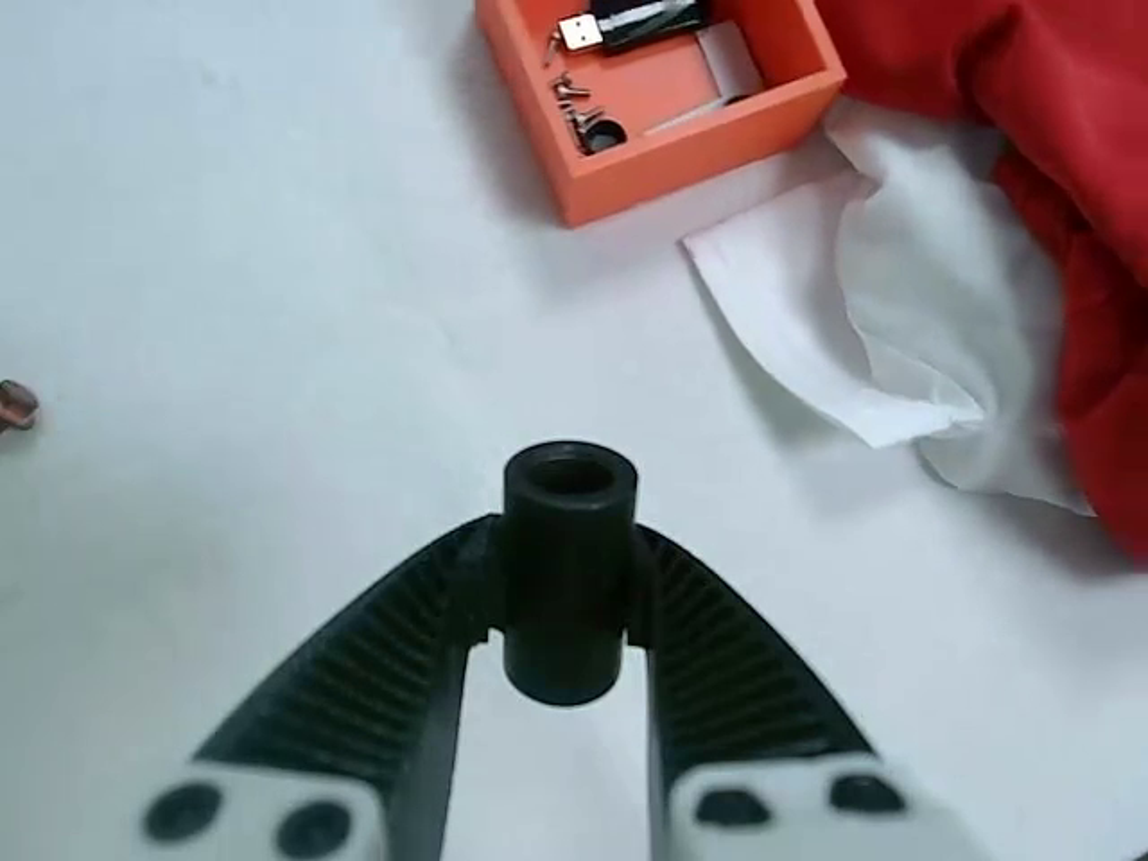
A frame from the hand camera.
What's the black sleeve at 569,628's width? Tell me briefly.
Roughly 2.1 cm.

For my depth test, please say which of the white cloth at 879,323 and the black sleeve at 569,628 is the farther object. Answer in a sentence.
The white cloth is farther.

Give an estimate of the overall length of the black sleeve at 569,628. Answer in a sentence.
I'd guess 4.6 cm.

How far is the red cloth at 1023,180 located from the orange tray at 718,135? Tell me briefly.
Around 9.6 cm.

